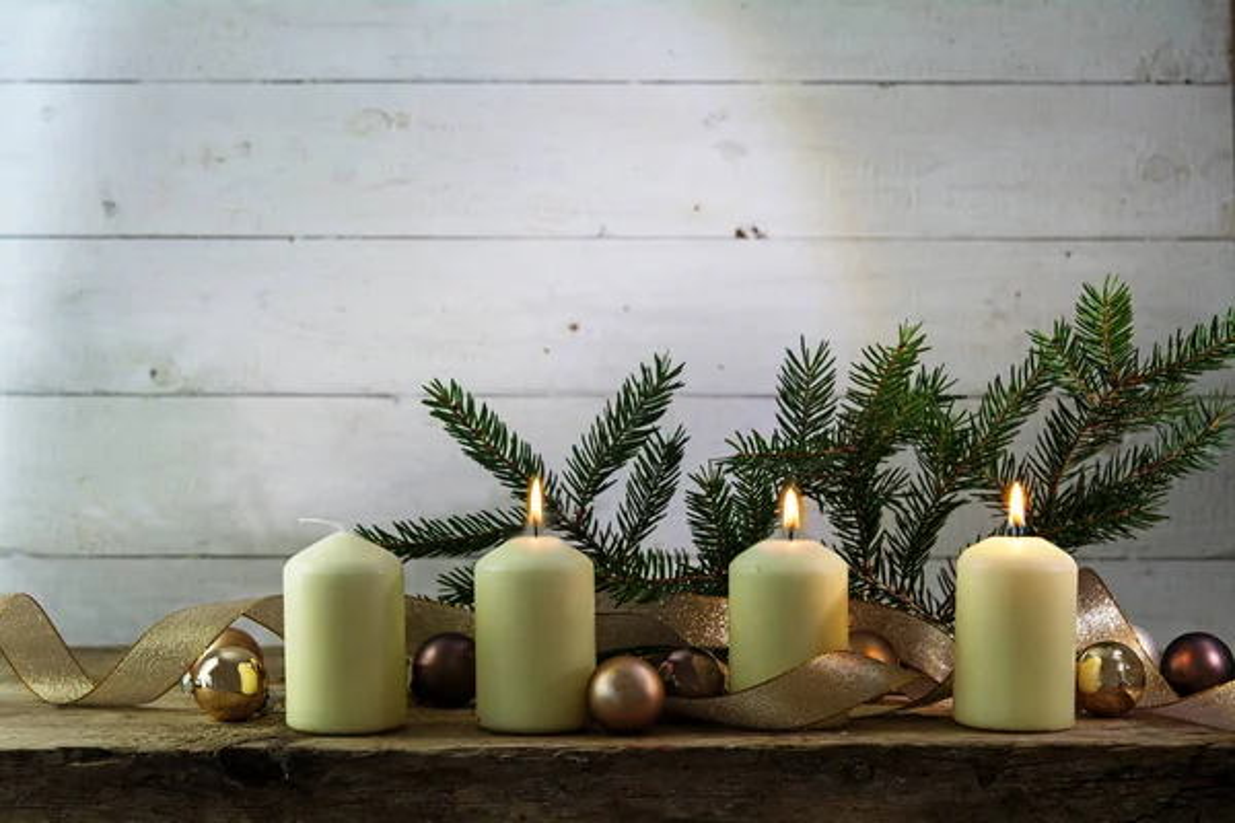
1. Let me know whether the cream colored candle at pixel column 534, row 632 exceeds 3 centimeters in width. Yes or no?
yes
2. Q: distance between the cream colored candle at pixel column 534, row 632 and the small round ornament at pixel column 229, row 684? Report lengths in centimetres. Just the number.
15.9
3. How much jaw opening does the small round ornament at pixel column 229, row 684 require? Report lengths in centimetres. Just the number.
4.2
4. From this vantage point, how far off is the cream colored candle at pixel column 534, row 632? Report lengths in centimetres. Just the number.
104.3
